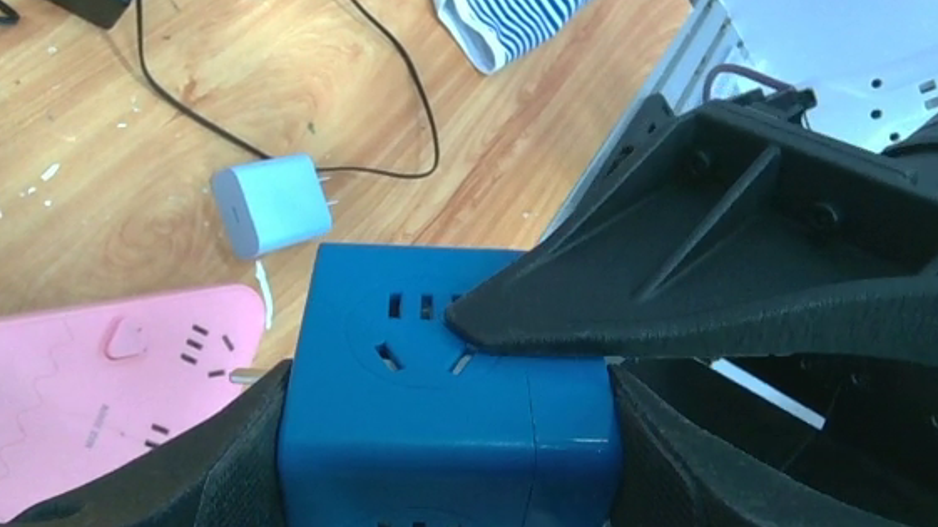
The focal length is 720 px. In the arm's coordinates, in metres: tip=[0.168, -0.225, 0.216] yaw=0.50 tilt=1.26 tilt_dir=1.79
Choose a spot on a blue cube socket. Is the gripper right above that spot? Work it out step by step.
Blue cube socket: at (448, 442)
Spot straight below the gripper: (455, 359)
Offset right in the picture ~ -0.020 m
Offset up in the picture ~ -0.018 m
Picture right, in the arm's axes = (cos(yaw), sin(yaw)) = (cos(0.50), sin(0.50)) = (0.878, 0.479)
Picture up, in the arm's axes = (-sin(yaw), cos(yaw)) = (-0.479, 0.878)
Move = offset right * picture right + offset up * picture up = -0.020 * (0.878, 0.479) + (-0.018) * (-0.479, 0.878) = (-0.009, -0.025) m
Goal = tip + move = (0.168, -0.225) + (-0.009, -0.025) = (0.159, -0.250) m
Length of the move = sqrt((-0.009)**2 + (-0.025)**2) = 0.027 m
Lined up (within 0.02 m)? 0.027 >= 0.02, so no
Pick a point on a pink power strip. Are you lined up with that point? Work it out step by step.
Pink power strip: at (30, 397)
Spot straight below the gripper: (455, 359)
Offset right in the picture ~ -0.048 m
Offset up in the picture ~ 0.000 m
Picture right, in the arm's axes = (cos(yaw), sin(yaw)) = (cos(0.50), sin(0.50)) = (0.878, 0.479)
Picture up, in the arm's axes = (-sin(yaw), cos(yaw)) = (-0.479, 0.878)
Move = offset right * picture right + offset up * picture up = -0.048 * (0.878, 0.479) + 0.000 * (-0.479, 0.878) = (-0.042, -0.023) m
Goal = tip + move = (0.168, -0.225) + (-0.042, -0.023) = (0.126, -0.248) m
Length of the move = sqrt((-0.042)**2 + (-0.023)**2) = 0.048 m
Lined up (within 0.02 m)? 0.048 >= 0.02, so no
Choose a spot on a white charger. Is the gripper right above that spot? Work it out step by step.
White charger: at (271, 199)
Spot straight below the gripper: (455, 359)
Offset right in the picture ~ 0.038 m (measured in the arm's xy plane; from this camera angle, the point appears left of the landing spot)
Offset up in the picture ~ 0.099 m
Picture right, in the arm's axes = (cos(yaw), sin(yaw)) = (cos(0.50), sin(0.50)) = (0.878, 0.479)
Picture up, in the arm's axes = (-sin(yaw), cos(yaw)) = (-0.479, 0.878)
Move = offset right * picture right + offset up * picture up = 0.038 * (0.878, 0.479) + 0.099 * (-0.479, 0.878) = (-0.014, 0.105) m
Goal = tip + move = (0.168, -0.225) + (-0.014, 0.105) = (0.154, -0.120) m
Length of the move = sqrt((-0.014)**2 + 0.105**2) = 0.106 m
Lined up (within 0.02 m)? 0.106 >= 0.02, so no
